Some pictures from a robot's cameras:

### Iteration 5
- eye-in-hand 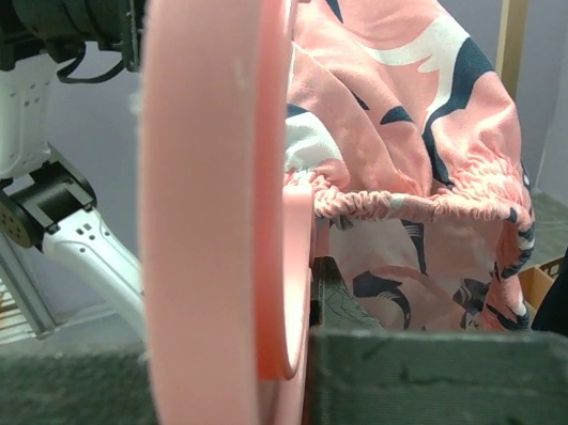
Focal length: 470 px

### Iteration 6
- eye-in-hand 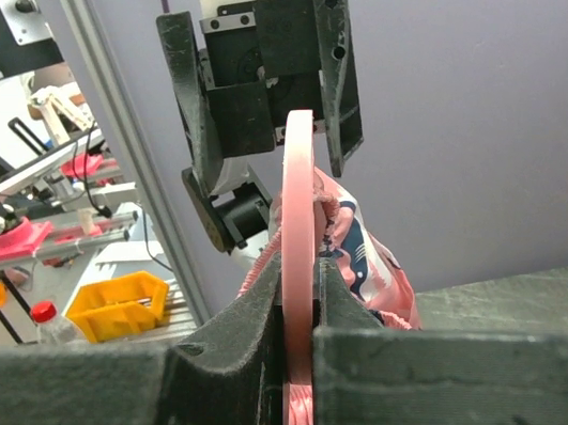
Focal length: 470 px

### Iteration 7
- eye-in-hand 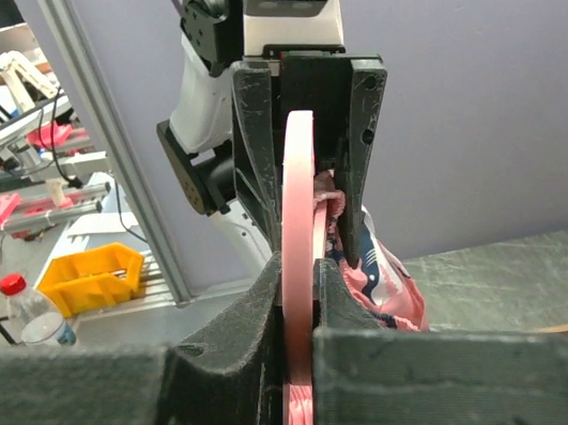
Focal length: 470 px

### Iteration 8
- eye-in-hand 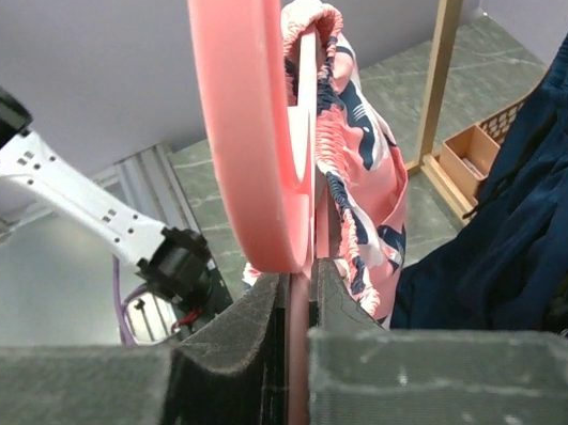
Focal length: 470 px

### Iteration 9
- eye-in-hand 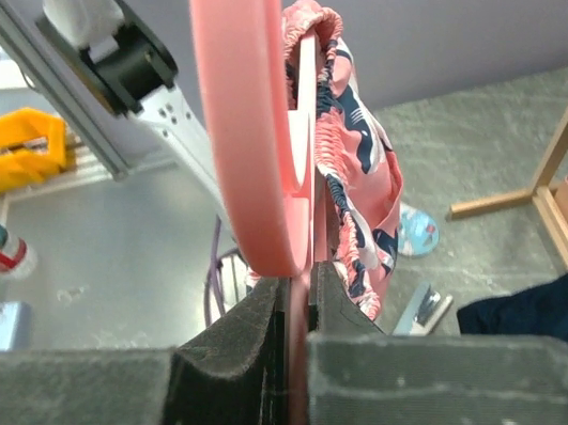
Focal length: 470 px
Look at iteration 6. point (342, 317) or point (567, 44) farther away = point (567, 44)
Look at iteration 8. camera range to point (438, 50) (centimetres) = 53.7
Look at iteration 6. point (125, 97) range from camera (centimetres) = 73.0
